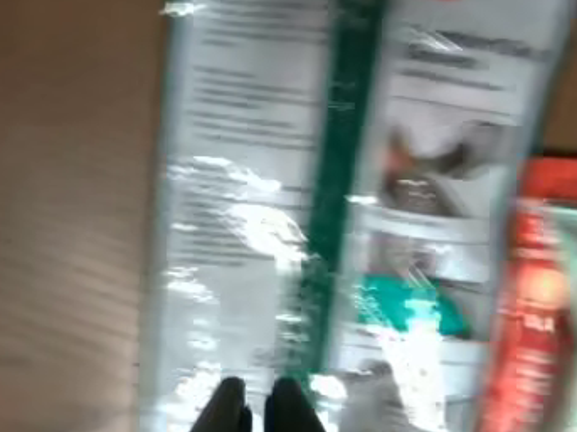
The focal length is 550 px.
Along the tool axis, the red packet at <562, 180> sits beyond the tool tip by 0.12 meters.
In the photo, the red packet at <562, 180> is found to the right of the gripper.
